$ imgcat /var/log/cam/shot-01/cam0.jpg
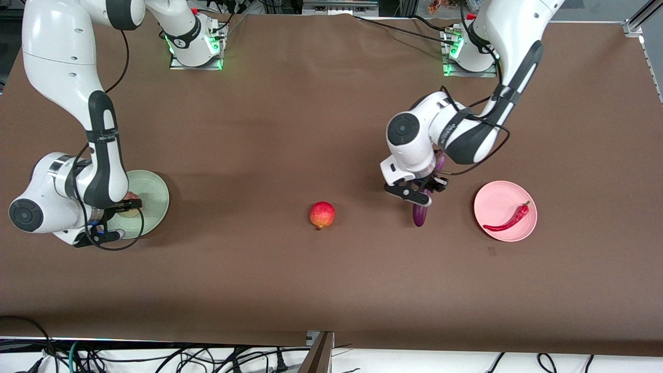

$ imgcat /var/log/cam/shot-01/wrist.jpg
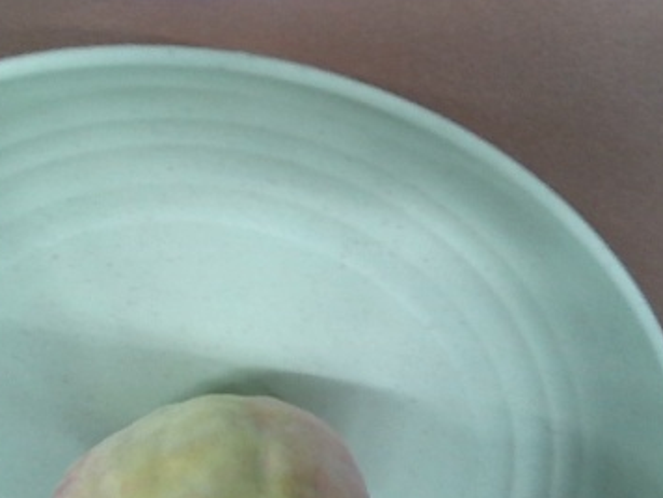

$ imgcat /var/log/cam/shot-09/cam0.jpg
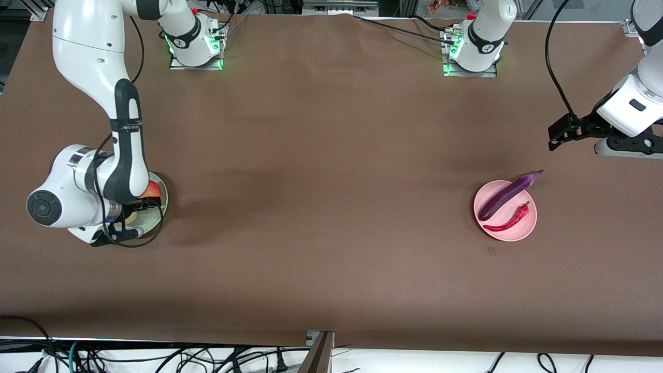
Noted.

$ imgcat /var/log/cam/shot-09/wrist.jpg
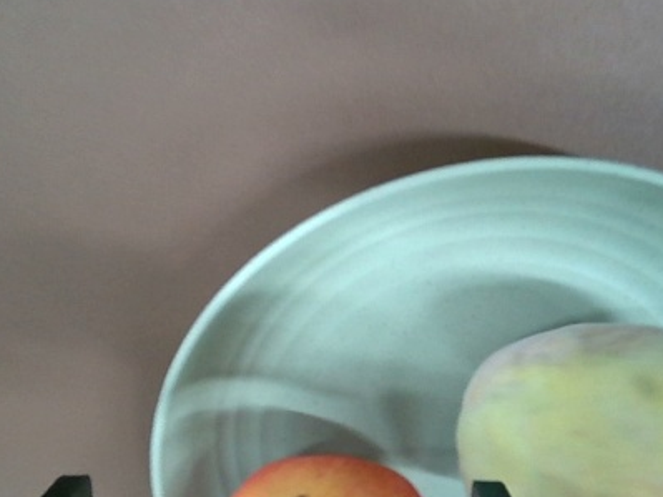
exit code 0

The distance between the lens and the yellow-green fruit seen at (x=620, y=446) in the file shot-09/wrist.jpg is 15 centimetres.
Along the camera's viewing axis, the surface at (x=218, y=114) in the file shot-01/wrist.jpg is 13 centimetres out.
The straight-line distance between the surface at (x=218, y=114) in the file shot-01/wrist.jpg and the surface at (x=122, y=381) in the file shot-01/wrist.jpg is 7 centimetres.
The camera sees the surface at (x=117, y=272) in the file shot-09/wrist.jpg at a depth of 21 centimetres.
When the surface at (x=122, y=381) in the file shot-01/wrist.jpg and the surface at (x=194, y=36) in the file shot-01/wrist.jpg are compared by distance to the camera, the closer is the surface at (x=194, y=36) in the file shot-01/wrist.jpg.
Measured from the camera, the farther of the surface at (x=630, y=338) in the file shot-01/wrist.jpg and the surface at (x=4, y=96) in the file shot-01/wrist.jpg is the surface at (x=630, y=338) in the file shot-01/wrist.jpg.
